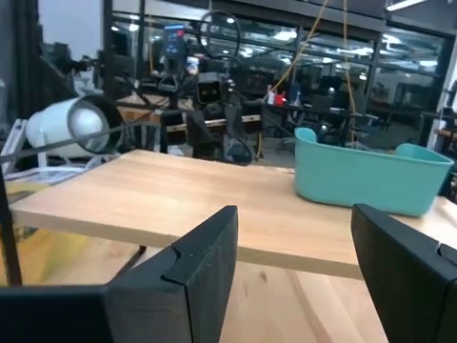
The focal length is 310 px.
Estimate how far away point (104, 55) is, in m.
2.162
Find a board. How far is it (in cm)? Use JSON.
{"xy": [208, 206], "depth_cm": 27.2}
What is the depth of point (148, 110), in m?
1.755
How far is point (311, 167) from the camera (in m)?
0.304
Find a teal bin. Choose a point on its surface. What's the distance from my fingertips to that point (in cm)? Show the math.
Where the fingertips would meet: pixel (301, 223), depth ≈ 10.9 cm
Teal bin: pixel (369, 176), depth ≈ 29.9 cm
Ahead = object depth - fingertip depth = 29.9 - 10.9 = 19.0 cm
Right of the fingertips ≈ 8.4 cm
Down from the fingertips ≈ -1.3 cm
Distance = √(ahead² + right² + down²) = √(19.0² + 8.4² + (-1.3)²) = 20.8 cm
